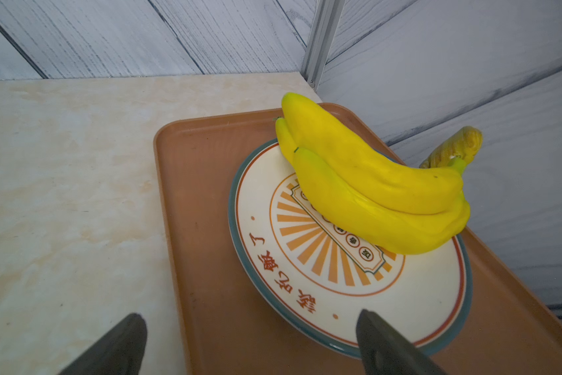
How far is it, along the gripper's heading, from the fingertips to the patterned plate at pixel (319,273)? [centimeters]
~6 centimeters.

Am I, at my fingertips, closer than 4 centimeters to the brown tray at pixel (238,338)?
No.

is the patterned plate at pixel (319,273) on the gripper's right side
Yes.

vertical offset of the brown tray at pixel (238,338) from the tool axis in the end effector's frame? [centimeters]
Down by 6 centimeters.

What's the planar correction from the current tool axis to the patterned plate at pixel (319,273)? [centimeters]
Right by 5 centimeters, then down by 4 centimeters.

